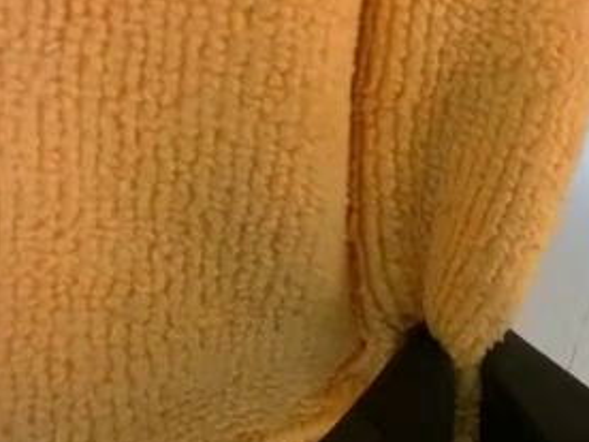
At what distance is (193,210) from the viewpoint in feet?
0.343

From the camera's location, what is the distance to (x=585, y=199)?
13.2 cm

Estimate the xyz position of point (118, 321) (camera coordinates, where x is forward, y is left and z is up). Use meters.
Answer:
(0.105, 0.025, -0.015)

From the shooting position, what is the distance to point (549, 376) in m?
0.080

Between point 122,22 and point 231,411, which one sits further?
point 231,411

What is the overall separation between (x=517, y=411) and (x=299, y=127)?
0.052 m

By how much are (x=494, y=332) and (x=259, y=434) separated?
4.6 centimetres

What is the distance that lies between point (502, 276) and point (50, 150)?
2.54 inches

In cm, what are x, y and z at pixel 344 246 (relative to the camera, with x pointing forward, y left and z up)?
(11.3, -0.8, -0.4)

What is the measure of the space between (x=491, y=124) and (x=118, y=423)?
7.3 centimetres

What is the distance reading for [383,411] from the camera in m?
0.073

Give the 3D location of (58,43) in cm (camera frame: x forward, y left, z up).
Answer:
(9.3, 3.0, 2.3)

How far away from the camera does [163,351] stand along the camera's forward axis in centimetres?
10.9

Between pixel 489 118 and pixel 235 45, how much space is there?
3.8 cm

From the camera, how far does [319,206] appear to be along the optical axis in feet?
0.352

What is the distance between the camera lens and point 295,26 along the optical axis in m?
0.099

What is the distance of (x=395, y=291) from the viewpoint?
4.45 inches

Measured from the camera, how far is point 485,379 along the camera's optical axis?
8.6 cm
